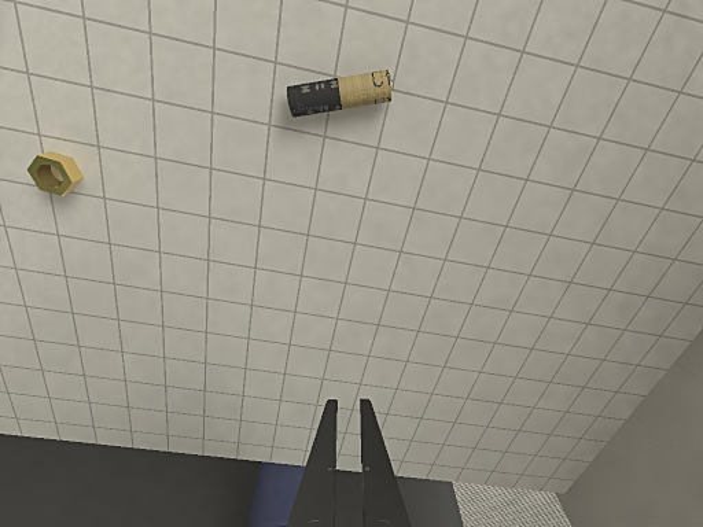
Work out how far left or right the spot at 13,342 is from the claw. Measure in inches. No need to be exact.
9 in to the left
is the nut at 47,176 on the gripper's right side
No
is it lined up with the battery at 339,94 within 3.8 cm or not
No
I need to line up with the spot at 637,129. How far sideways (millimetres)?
157 mm to the right
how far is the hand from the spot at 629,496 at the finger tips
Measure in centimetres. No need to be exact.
32 cm
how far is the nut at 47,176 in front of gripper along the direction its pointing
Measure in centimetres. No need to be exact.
11 cm
